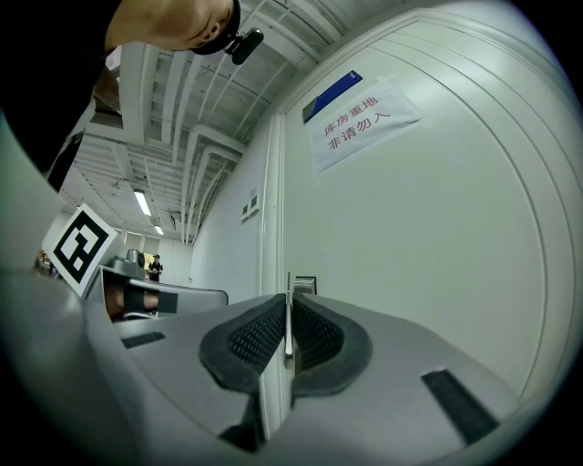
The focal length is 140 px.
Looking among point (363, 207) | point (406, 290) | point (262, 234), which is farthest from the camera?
point (262, 234)

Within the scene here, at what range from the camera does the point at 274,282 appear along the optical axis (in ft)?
1.38

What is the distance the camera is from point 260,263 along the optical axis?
469mm

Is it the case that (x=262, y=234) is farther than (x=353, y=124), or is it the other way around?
(x=262, y=234)

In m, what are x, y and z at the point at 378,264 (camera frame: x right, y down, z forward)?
(0.157, 0.065, 0.218)

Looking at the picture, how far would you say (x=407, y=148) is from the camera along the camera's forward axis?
198 mm

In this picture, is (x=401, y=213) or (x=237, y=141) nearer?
(x=401, y=213)

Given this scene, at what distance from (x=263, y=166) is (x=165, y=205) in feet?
10.42

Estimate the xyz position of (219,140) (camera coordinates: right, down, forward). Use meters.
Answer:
(-0.609, -0.748, 0.983)

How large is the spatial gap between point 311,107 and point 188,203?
2.51 m

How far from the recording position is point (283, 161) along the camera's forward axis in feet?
1.82

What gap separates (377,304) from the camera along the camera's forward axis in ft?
0.66

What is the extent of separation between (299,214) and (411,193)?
287 mm

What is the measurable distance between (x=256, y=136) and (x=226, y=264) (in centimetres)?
101.9

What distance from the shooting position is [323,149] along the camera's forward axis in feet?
1.24

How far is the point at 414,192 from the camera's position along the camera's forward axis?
18.7cm

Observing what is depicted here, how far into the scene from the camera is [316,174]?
0.39m

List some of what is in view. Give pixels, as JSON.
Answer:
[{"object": "key", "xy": [288, 313]}]
